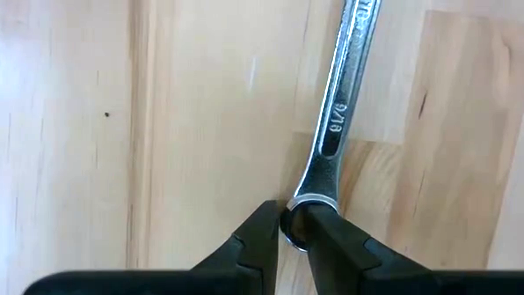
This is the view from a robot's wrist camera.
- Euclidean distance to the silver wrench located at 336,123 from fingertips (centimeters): 3.7
